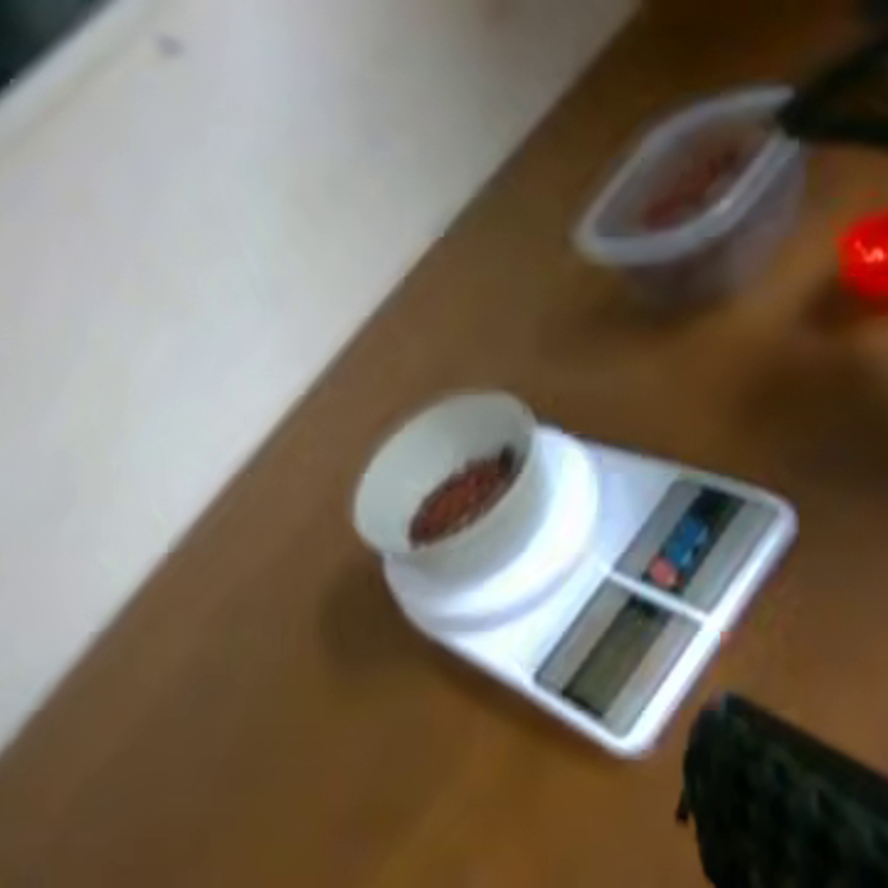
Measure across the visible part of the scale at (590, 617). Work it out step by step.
Physical span: about 15.3 cm
Edge pixels: (499, 679), (651, 460)
Apparent span = sqrt((651 - 499)^2 + (679 - 460)^2) = 267 px
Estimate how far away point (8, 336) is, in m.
0.686
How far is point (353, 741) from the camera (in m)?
0.478
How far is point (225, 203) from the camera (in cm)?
77.1
